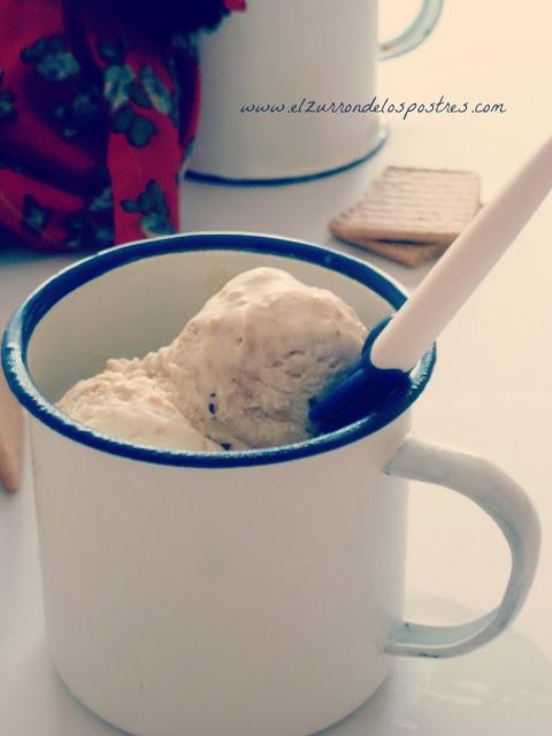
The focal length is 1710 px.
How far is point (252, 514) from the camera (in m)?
0.363
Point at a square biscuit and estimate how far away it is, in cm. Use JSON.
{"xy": [412, 207], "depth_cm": 62.3}
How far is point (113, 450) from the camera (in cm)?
35.8
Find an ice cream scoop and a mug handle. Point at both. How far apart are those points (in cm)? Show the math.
Ice cream scoop: at (229, 370), depth ≈ 38.7 cm
Mug handle: at (510, 524), depth ≈ 37.6 cm
Gap in the image plane ≈ 7.1 cm
Depth gap = 38.7 - 37.6 = 1.1 cm
Distance = sqrt(gap in the image plane^2 + depth gap^2) = sqrt(7.1^2 + 1.1^2) = 7.2 cm
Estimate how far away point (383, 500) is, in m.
0.382
